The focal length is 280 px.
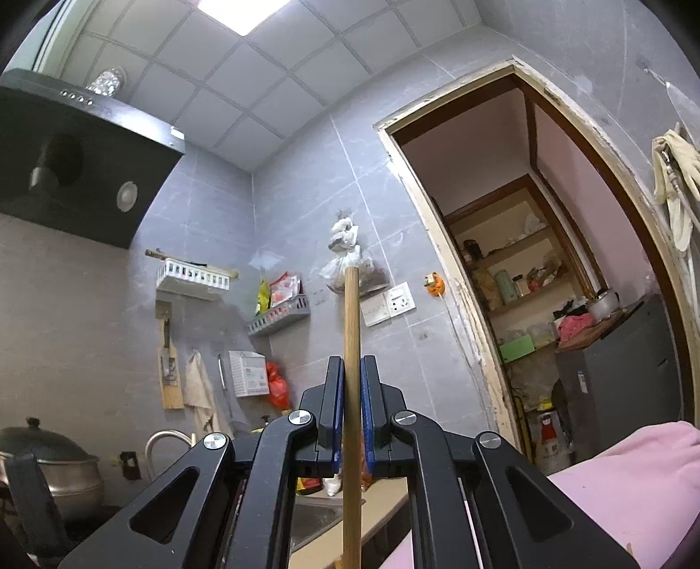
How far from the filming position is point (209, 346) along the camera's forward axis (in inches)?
33.30

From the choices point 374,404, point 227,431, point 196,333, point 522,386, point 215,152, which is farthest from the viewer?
point 522,386

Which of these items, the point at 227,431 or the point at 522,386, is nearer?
the point at 227,431

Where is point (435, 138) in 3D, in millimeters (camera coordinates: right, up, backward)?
(541, 928, -1517)

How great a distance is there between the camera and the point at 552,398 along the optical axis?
120.9 cm

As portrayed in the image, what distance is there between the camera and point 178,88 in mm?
842

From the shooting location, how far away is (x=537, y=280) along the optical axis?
1658mm

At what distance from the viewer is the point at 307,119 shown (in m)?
1.262

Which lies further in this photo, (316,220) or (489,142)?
(489,142)

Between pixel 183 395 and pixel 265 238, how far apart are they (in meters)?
0.805

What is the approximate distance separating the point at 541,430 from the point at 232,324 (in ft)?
5.770

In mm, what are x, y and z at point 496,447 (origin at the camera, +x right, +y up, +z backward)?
(42, -46, -60)

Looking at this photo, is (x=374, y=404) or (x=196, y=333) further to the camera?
(x=196, y=333)

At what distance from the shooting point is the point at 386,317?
2.720 feet

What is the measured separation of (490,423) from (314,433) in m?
0.728

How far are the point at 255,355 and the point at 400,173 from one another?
2.743 feet

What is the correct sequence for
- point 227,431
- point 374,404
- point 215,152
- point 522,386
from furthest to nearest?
point 522,386 > point 215,152 > point 227,431 > point 374,404

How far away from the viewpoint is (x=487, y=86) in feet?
2.740

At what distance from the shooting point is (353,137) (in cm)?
108.5

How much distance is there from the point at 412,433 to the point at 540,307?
2.058m

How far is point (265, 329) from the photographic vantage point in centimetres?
98.8

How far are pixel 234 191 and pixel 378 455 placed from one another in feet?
4.835

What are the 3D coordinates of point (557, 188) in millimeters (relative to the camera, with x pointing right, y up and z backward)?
(1395, 656, -1375)
